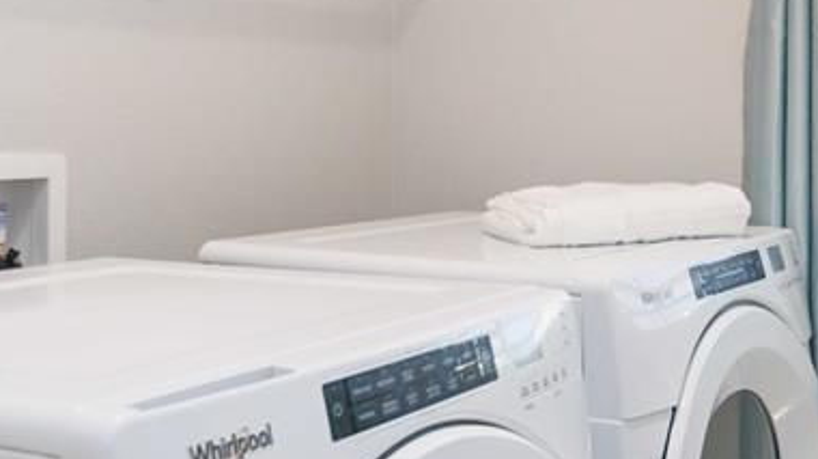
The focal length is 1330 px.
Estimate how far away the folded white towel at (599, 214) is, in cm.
185.6
